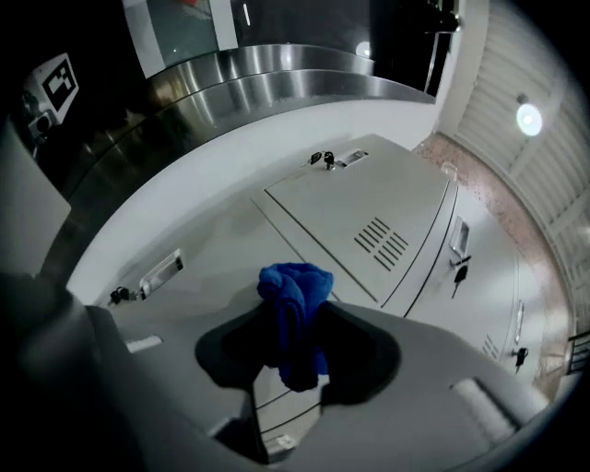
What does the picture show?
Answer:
A gripper holds a crumpled blue cloth in front of light grey metal cabinets with keys in their locks.
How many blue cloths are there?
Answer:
One blue cloth
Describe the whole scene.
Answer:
A wide fisheye view shows a dark-fingered gripper holding a bunched blue cloth. Behind it are light grey cabinets with vents, handles and hanging keys, below a curved shiny metal edge. A black-and-white square marker is at the upper left, and a bright round light is at the upper right.
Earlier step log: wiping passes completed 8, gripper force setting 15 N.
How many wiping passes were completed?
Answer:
8 passes
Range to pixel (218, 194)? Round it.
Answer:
approximately 28 centimeters
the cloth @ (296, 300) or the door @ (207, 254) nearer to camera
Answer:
the cloth
